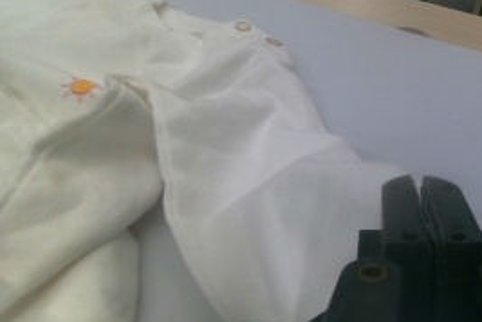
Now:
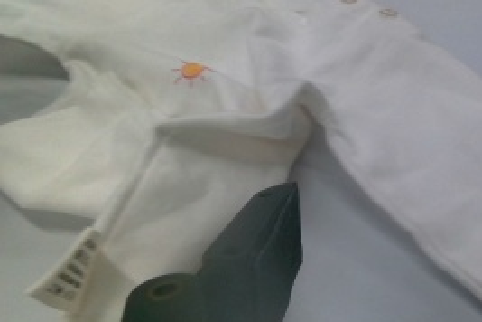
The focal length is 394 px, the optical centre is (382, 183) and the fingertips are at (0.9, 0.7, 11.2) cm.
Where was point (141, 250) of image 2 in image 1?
[12, 253]
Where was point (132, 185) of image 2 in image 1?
[5, 197]
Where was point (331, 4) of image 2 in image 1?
[225, 30]
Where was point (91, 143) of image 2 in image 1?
out of view
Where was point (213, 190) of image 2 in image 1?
[86, 202]
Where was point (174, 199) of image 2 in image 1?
[47, 209]
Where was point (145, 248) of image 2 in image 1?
[16, 251]
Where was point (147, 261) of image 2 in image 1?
[17, 262]
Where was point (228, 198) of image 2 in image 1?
[100, 208]
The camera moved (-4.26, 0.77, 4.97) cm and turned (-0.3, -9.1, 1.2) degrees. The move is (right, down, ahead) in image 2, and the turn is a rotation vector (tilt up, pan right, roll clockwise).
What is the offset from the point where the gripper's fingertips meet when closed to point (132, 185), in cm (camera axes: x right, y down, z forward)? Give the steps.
Match in image 1: (5, 197)
Lens distortion: small
Corrected for the turn = (5, 197) rotated by (0.3, 9.1, -1.2) degrees = (110, 200)
Parallax in x = 110 - 132 = -22 px
Pixels from centre = 110 - 382 = -272 px
Depth = (focal length * move right - pixels from centre * move ahead) / parallax = (394 * (-4.26) - (-272) * 4.97) / (-22) = (-1678.44 - (-1351.84)) / (-22) = -326.6 / (-22) = 14.8 cm
Right of the camera = (x - centre x) * depth / focal length = (132 - 382) * 14.8 / 394 = -9.4 cm
Down from the camera = (y - centre y) * depth / focal length = (185 - 183) * 14.8 / 394 = 0.1 cm
Offset = (right, down, depth) - fingertips = (-9.4, 0.1, 14.8) - (0.9, 0.7, 11.2) = (-10.3, -0.6, 3.6) cm
Between the fingers? no
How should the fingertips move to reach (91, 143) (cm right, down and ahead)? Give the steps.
Match in image 1: out of view, so can't triangulate
Depth by eye: about 23.5 cm
Right of the camera: about -17.6 cm
Down from the camera: about -2.4 cm
Offset = (right, down, depth) - fingertips = (-17.6, -2.4, 23.5) - (0.9, 0.7, 11.2) = (-18.5, -3.1, 12.3) cm
Between the fingers? no
